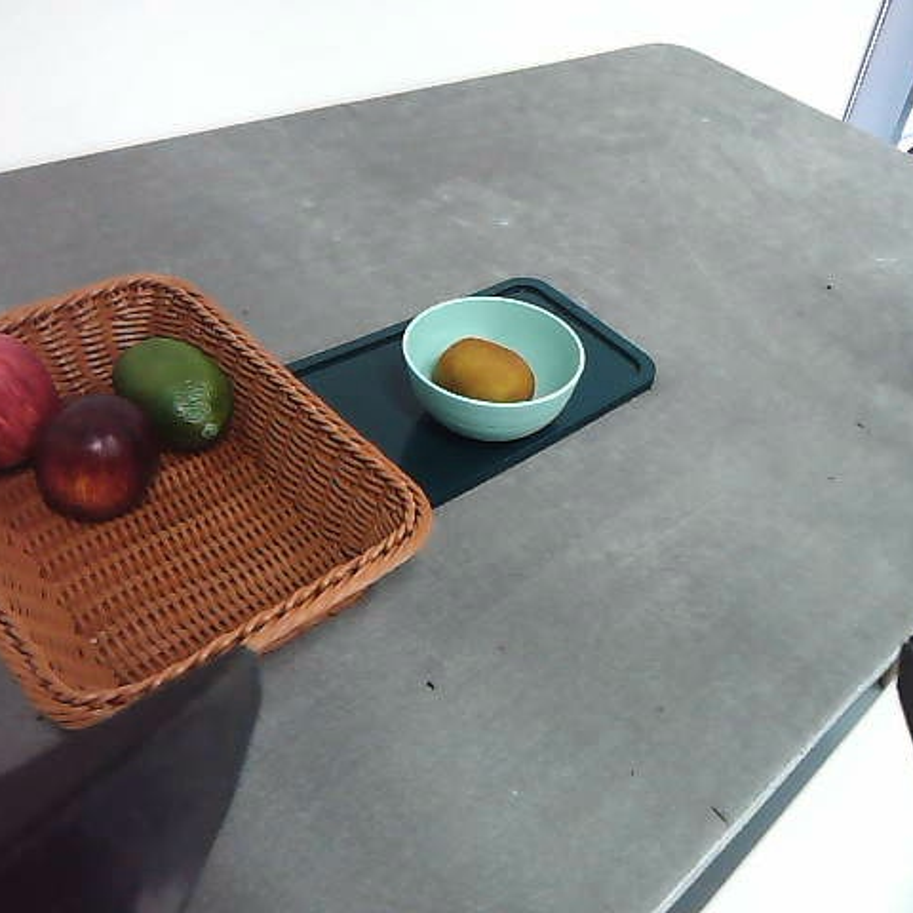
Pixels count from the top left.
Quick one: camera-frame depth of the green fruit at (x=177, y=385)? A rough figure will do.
50 centimetres.

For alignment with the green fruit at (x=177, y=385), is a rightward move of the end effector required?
Nope.

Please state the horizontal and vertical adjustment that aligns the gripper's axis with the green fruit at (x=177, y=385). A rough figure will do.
Left 23 centimetres / down 6 centimetres.

